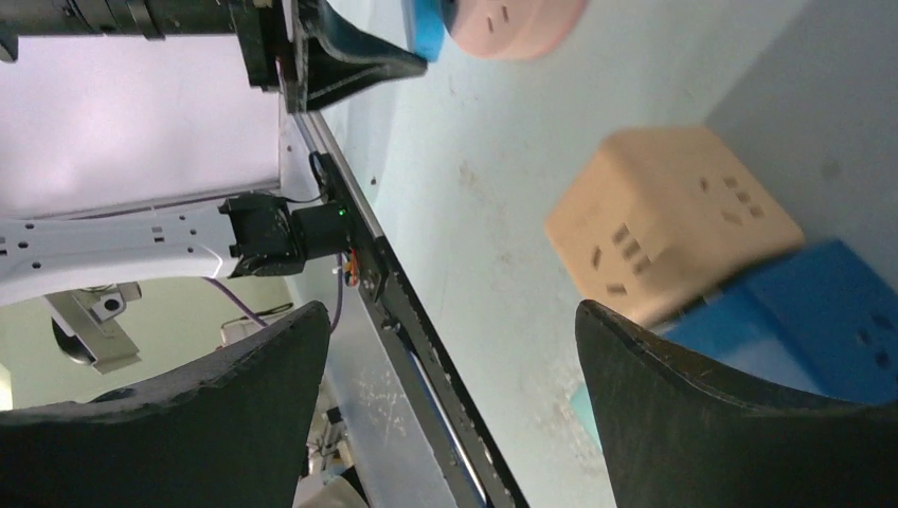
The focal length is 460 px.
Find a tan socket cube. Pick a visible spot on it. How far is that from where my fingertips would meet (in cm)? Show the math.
Where the fingertips would meet: at (450, 309), depth ≈ 14.9 cm
Tan socket cube: at (665, 219), depth ≈ 13.9 cm
Forward = object depth − fingertip depth = 13.9 − 14.9 = -1.0 cm
Right of the fingertips ≈ 6.6 cm
Down from the fingertips ≈ -2.9 cm
Distance = √(forward² + right² + down²) = √((-1.0)² + 6.6² + (-2.9)²) = 7.3 cm
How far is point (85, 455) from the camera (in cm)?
5.3
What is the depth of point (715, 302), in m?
0.136
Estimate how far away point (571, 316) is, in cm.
27.7
